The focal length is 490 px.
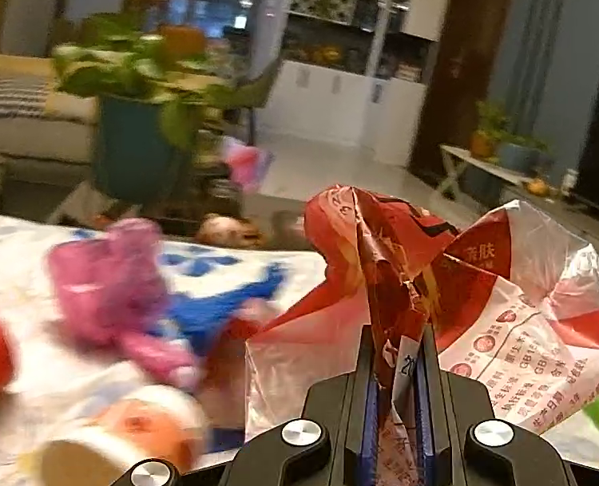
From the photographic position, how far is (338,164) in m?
4.07

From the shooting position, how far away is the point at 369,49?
4.87m

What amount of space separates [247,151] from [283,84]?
2830 mm

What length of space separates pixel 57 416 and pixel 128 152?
47.4 centimetres

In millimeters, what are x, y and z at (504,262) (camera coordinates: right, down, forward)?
(69, 7, 154)

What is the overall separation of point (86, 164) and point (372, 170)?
291.9 cm

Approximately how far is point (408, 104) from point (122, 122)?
428.6 centimetres

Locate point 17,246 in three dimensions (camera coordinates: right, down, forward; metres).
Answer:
(-0.298, 0.007, 0.448)

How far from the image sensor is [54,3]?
3718mm

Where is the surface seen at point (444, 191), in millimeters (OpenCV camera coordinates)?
(1099, -391, 3584)

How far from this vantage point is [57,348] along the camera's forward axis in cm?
32.3

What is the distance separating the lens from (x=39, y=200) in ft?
5.01

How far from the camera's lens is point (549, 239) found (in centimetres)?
16.1

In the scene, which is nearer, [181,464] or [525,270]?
[525,270]

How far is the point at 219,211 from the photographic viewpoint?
3.167 ft

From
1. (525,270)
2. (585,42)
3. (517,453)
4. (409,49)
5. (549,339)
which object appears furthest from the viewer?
(409,49)

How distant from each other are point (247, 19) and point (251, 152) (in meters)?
3.04

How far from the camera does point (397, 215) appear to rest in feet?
0.48

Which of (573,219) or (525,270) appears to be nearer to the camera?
(525,270)

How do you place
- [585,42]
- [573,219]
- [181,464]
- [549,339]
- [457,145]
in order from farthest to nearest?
[457,145], [585,42], [573,219], [181,464], [549,339]

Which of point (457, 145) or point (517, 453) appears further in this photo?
point (457, 145)

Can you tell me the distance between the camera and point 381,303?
123 mm

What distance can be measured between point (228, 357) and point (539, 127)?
2998mm
